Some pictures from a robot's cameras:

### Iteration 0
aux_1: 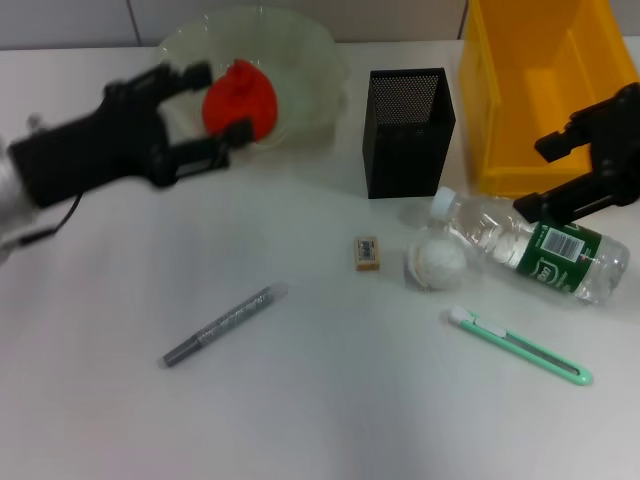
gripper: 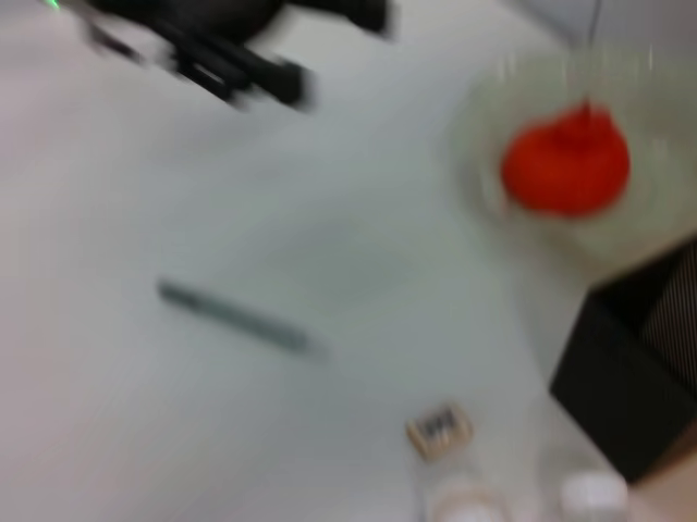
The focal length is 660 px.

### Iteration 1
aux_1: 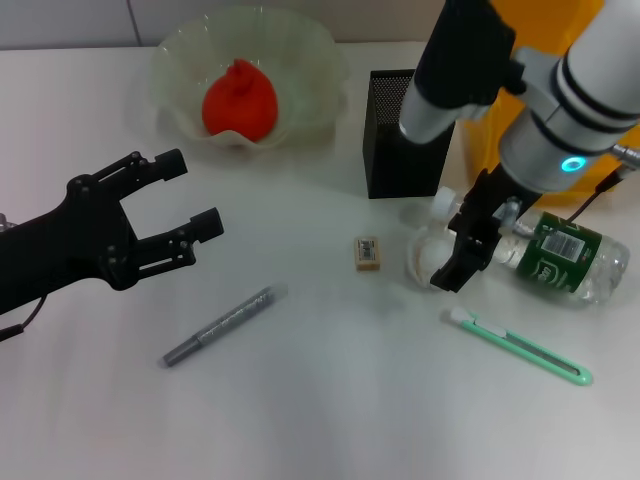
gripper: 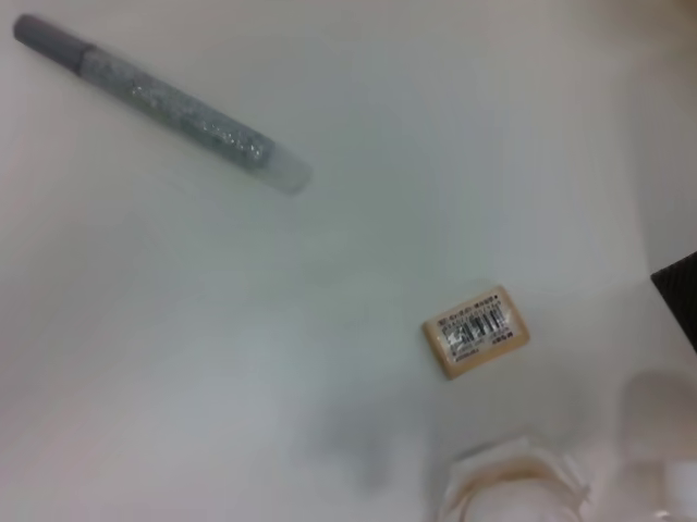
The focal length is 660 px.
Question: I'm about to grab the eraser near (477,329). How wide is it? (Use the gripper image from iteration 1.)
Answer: 0.9 inches

